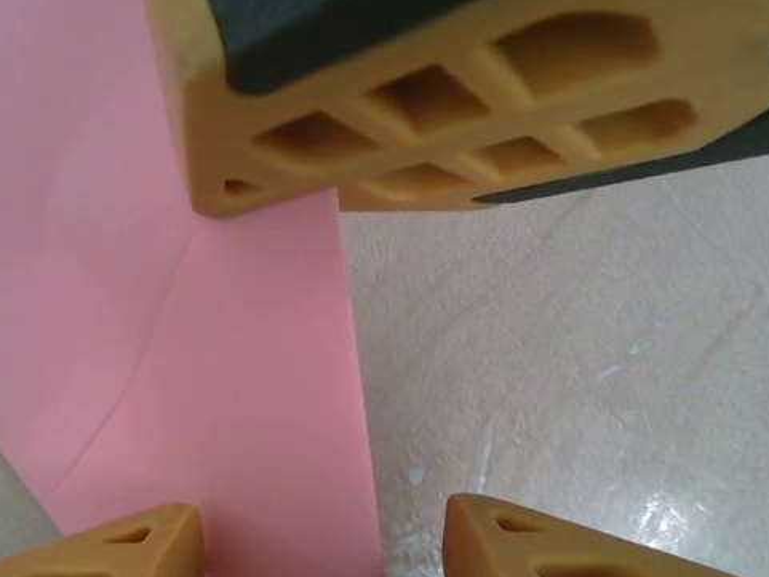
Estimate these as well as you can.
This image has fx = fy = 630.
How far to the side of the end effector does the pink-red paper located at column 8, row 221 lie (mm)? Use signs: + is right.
-67

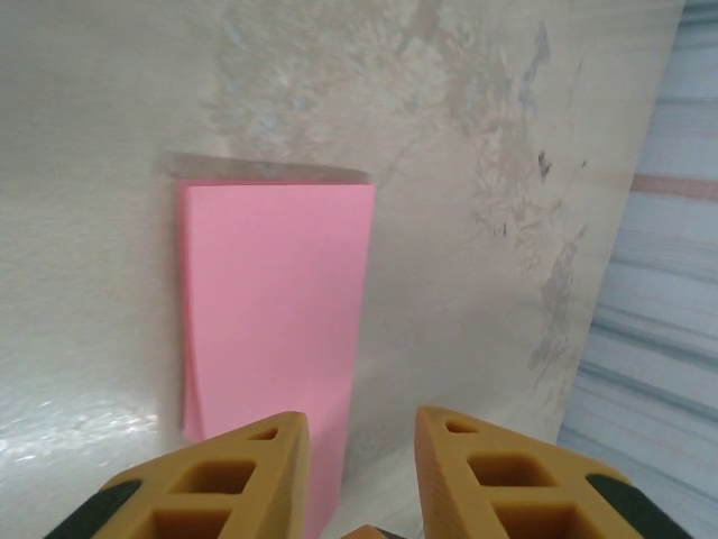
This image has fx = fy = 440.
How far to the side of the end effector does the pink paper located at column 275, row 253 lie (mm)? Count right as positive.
-34

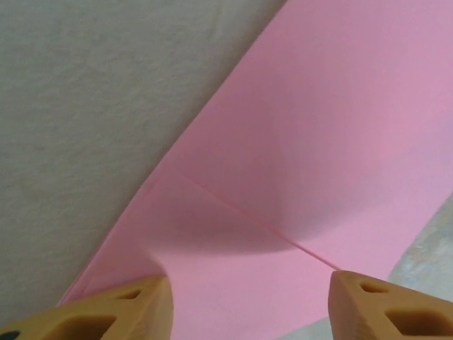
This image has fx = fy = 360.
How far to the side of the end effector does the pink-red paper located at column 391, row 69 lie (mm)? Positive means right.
43

